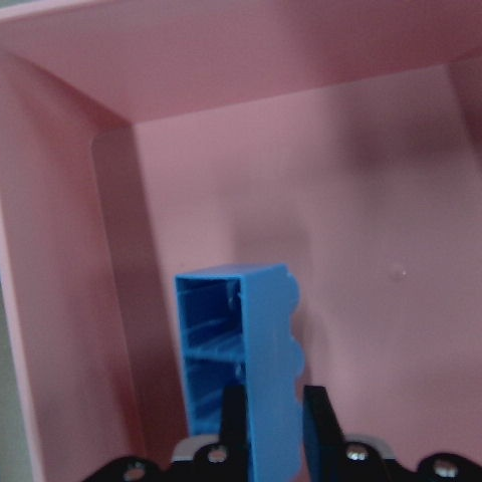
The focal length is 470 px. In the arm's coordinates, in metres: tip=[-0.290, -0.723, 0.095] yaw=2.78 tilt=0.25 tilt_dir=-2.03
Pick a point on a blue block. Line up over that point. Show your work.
Blue block: pixel (246, 373)
Going straight down, the gripper lands at: (274, 397)
Error right in the picture: about -0.011 m
Error up in the picture: about 0.011 m
Picture right, in the arm's axes = (cos(yaw), sin(yaw)) = (cos(2.78), sin(2.78)) = (-0.935, 0.354)
Picture up, in the arm's axes = (-sin(yaw), cos(yaw)) = (-0.354, -0.935)
Move = error right * picture right + error up * picture up = -0.011 * (-0.935, 0.354) + 0.011 * (-0.354, -0.935) = (0.006, -0.014) m
Target = tip + move = (-0.290, -0.723) + (0.006, -0.014) = (-0.284, -0.737) m
Distance to move = sqrt(0.006^2 + (-0.014)^2) = 0.015 m
Lined up to begin with (within 0.02 m)? 0.015 < 0.02, so yes
